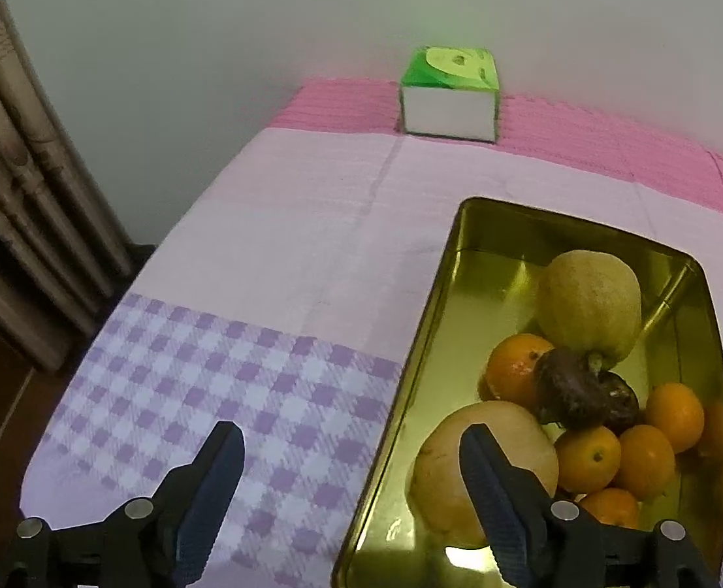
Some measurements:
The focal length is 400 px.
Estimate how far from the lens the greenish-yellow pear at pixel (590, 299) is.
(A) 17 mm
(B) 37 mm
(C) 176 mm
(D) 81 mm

C

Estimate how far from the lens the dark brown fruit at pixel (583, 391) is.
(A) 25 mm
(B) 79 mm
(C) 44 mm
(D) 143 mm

D

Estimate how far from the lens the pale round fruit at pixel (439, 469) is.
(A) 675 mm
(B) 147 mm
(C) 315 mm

B

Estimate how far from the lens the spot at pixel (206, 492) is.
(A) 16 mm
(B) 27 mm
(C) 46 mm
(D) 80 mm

D

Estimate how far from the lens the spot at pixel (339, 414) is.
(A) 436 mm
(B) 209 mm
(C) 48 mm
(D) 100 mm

B

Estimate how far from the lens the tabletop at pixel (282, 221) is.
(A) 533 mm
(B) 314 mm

B

